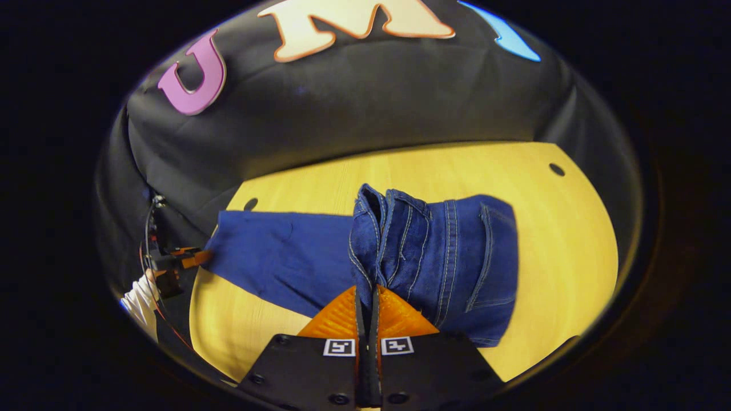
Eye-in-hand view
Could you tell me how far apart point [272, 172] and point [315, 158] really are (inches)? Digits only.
5.1
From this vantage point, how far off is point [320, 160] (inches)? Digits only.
15.0
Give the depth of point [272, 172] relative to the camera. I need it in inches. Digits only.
16.0
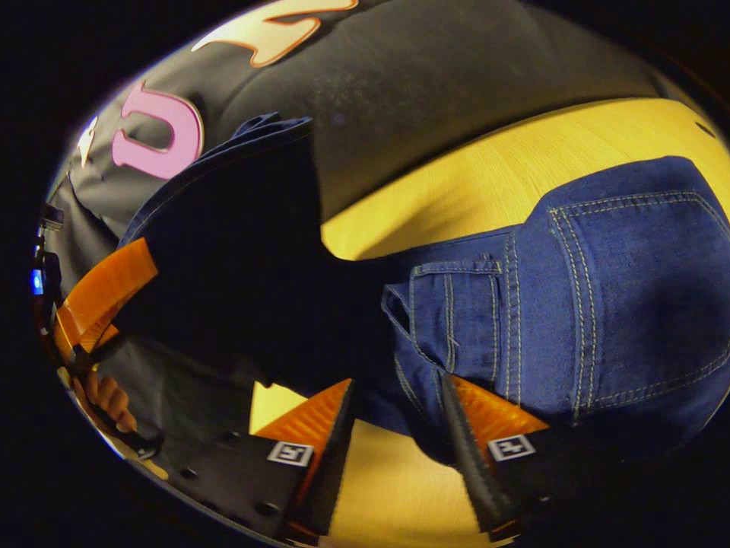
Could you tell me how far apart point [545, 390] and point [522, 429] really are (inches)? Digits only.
1.2
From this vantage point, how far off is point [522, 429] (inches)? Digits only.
2.1
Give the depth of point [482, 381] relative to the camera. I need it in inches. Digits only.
4.2
